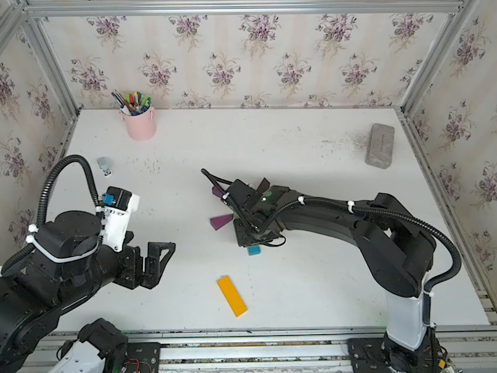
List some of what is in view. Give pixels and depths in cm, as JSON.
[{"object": "yellow rectangular block", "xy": [236, 305], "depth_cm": 82.0}, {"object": "grey board eraser", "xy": [380, 140], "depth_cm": 110.4}, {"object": "pink pen holder cup", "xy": [140, 131], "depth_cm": 112.9}]
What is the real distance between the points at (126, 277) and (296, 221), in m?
0.29
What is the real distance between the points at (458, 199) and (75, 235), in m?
1.05
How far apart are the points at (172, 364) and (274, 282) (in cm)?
28.4
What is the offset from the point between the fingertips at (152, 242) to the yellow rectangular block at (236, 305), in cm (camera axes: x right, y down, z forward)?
15.3, 19.9, 19.1
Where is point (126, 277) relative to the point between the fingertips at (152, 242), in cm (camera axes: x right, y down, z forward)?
-1.6, 2.3, -10.0
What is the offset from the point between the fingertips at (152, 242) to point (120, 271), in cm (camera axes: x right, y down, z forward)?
-2.4, 1.4, -10.1
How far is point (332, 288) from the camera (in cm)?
85.2
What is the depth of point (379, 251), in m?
0.48
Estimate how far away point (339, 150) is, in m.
1.12
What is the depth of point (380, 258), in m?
0.49
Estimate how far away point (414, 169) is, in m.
1.08
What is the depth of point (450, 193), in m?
1.06
